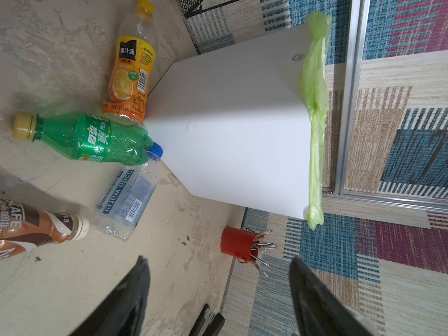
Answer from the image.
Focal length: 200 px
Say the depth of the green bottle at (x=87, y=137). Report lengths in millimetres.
Approximately 252 millimetres.
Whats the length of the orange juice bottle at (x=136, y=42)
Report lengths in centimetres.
Approximately 21 centimetres.
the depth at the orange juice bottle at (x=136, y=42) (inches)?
Approximately 12 inches.
